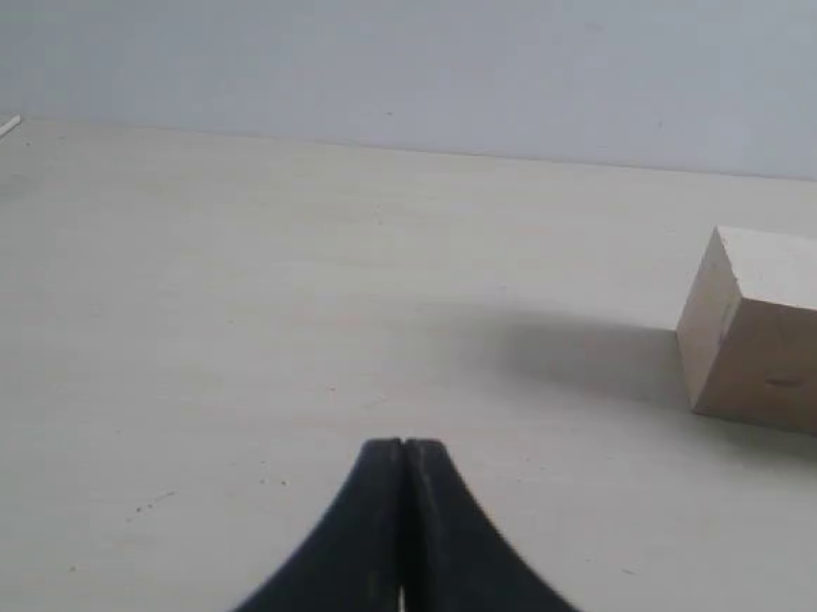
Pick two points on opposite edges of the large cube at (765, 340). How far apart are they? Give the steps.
Real size ≈ 10.8 cm
Opposite edges: (765, 232), (765, 425)
Size in the image = 425 - 232 = 193 px
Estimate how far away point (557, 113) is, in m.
0.634
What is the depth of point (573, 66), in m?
0.608
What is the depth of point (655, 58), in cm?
60.1
